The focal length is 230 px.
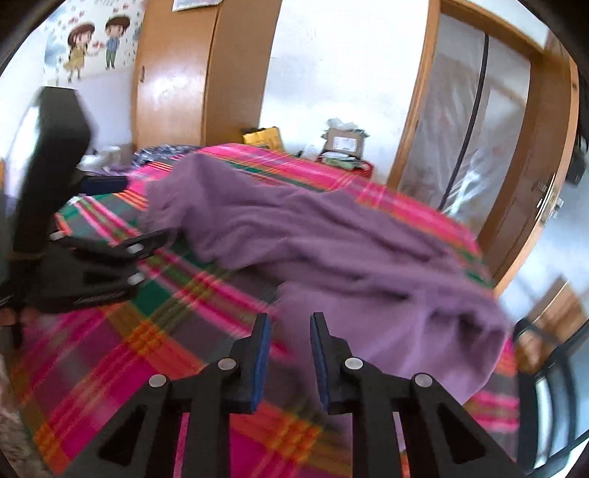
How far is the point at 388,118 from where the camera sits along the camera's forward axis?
1.151 m

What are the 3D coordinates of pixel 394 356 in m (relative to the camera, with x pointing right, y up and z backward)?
(0.065, -0.074, -0.124)

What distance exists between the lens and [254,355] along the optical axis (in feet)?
0.249

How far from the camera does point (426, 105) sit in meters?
1.193

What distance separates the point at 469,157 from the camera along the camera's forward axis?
1216 millimetres

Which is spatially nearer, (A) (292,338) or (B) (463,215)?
(A) (292,338)

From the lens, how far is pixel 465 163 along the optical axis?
1.253m

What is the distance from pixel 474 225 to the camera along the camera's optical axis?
139.8 cm

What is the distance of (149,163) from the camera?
474 millimetres

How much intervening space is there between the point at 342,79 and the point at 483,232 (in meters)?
1.456

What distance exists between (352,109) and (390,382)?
1464 mm

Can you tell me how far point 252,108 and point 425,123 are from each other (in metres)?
1.181

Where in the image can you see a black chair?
[549,371]

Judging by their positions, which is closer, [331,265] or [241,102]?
[331,265]

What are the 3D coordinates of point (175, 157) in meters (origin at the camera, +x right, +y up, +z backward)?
(-0.306, 0.219, -0.518)

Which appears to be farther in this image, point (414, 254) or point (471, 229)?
point (471, 229)

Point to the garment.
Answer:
[331, 236]

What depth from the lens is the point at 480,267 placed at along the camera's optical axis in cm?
33.1

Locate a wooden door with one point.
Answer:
(534, 206)

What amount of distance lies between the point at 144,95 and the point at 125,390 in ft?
4.484
